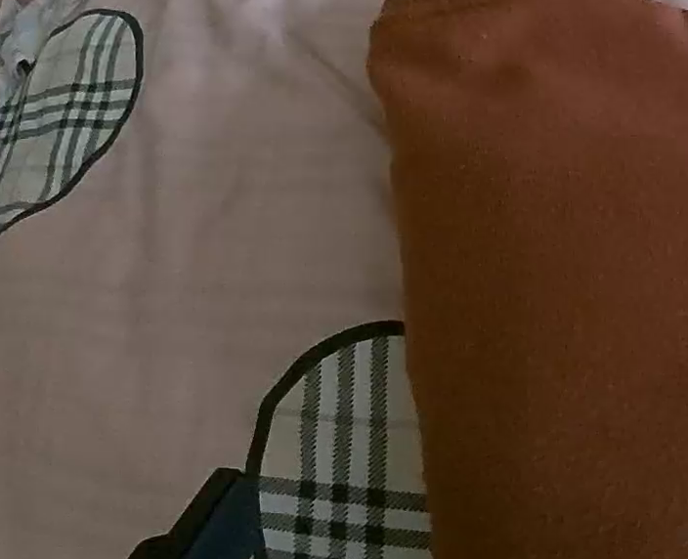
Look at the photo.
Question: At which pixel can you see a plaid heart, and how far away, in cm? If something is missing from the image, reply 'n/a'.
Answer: (333, 514), 18.9 cm

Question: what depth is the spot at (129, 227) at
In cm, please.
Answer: 26.6 cm

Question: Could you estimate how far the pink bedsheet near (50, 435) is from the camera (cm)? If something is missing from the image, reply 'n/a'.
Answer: 22.9 cm

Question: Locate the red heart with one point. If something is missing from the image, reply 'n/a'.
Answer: n/a

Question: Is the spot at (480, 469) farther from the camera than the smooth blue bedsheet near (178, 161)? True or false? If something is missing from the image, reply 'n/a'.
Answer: n/a

